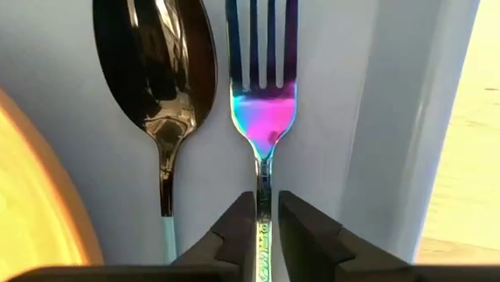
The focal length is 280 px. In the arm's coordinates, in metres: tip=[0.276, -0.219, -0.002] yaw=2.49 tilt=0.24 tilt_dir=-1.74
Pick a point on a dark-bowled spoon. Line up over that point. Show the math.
Dark-bowled spoon: at (156, 80)
Going straight down, the gripper lands at: (266, 205)
Gap right in the image ≈ -0.039 m
Gap up in the image ≈ 0.047 m
Image right, in the arm's axes = (cos(yaw), sin(yaw)) = (cos(2.49), sin(2.49)) = (-0.795, 0.606)
Image up, in the arm's axes = (-sin(yaw), cos(yaw)) = (-0.606, -0.795)
Move = gap right × image right + gap up × image up = -0.039 × (-0.795, 0.606) + 0.047 × (-0.606, -0.795) = (0.003, -0.061) m
New position = tip + move = (0.276, -0.219) + (0.003, -0.061) = (0.279, -0.280) m
Length of the move = √(0.003² + (-0.061)²) = 0.061 m
Lined up before moving (within 0.02 m)? 0.061 ≥ 0.02, so no
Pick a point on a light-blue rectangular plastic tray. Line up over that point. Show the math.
Light-blue rectangular plastic tray: at (327, 88)
Going straight down, the gripper lands at: (266, 205)
Gap right in the image ≈ 0.022 m
Gap up in the image ≈ 0.045 m
Image right, in the arm's axes = (cos(yaw), sin(yaw)) = (cos(2.49), sin(2.49)) = (-0.795, 0.606)
Image up, in the arm's axes = (-sin(yaw), cos(yaw)) = (-0.606, -0.795)
Move = gap right × image right + gap up × image up = 0.022 × (-0.795, 0.606) + 0.045 × (-0.606, -0.795) = (-0.045, -0.022) m
New position = tip + move = (0.276, -0.219) + (-0.045, -0.022) = (0.231, -0.241) m
Length of the move = √((-0.045)² + (-0.022)²) = 0.050 m
Lined up before moving (within 0.02 m)? 0.050 ≥ 0.02, so no
